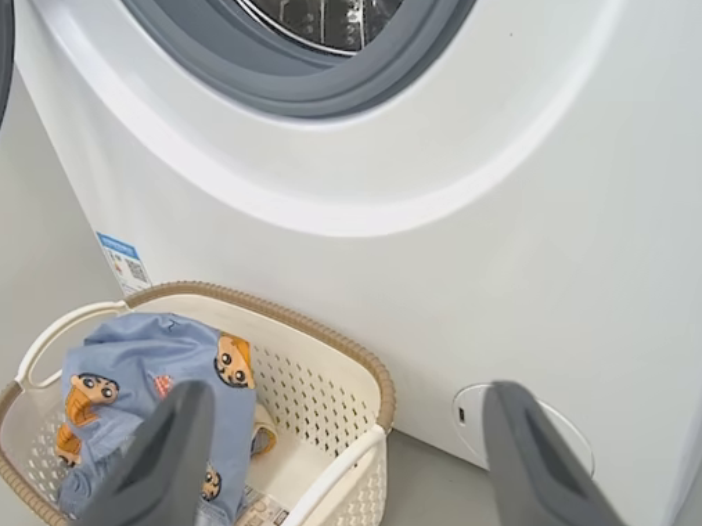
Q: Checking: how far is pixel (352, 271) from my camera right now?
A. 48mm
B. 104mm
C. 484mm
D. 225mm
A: C. 484mm
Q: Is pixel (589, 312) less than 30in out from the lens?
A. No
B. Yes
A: B. Yes
